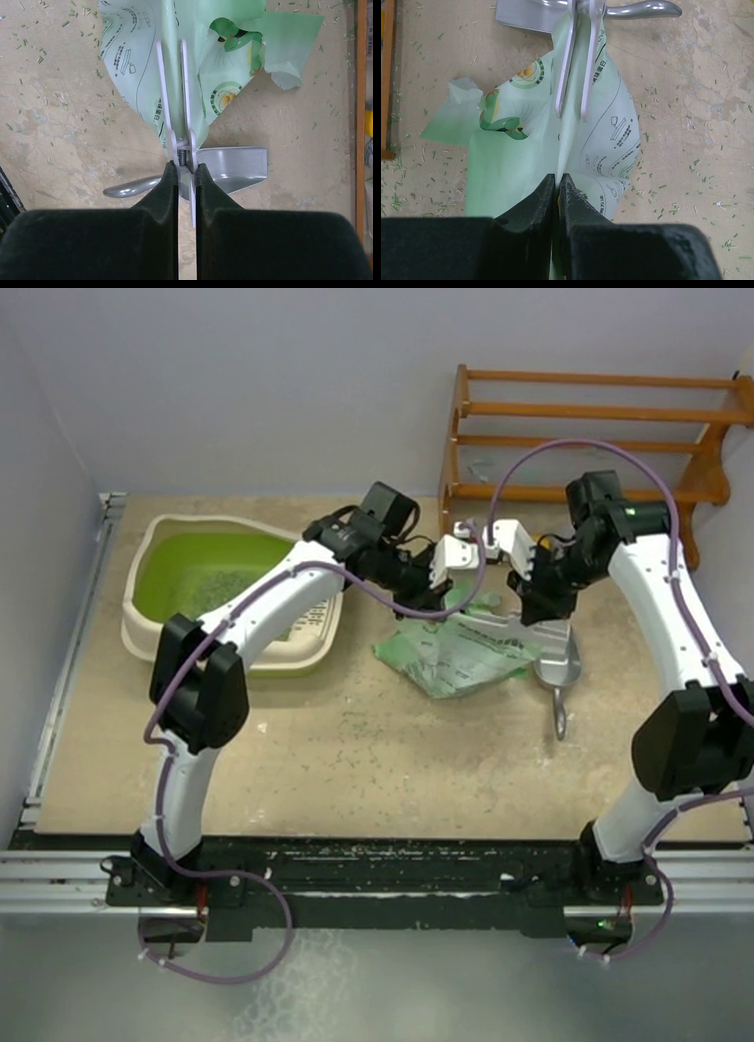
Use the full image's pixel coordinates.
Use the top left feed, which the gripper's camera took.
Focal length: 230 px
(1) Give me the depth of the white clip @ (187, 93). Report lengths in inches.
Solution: 5.8
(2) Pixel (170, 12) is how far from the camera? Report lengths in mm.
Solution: 137
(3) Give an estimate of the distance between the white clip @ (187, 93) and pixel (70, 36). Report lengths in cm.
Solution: 22.8
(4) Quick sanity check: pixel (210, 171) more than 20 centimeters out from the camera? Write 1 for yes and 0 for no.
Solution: 1
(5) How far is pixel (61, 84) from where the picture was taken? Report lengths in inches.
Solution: 11.9
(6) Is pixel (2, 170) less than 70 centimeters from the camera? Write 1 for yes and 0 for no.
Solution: 1
